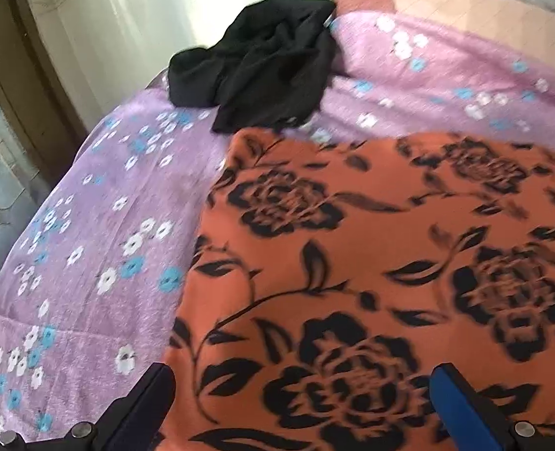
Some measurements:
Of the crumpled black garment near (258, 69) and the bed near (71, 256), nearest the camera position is the bed.
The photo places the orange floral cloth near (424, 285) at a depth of 137 millimetres.
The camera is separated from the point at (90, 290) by 222 millimetres.
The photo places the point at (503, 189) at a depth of 181 millimetres.
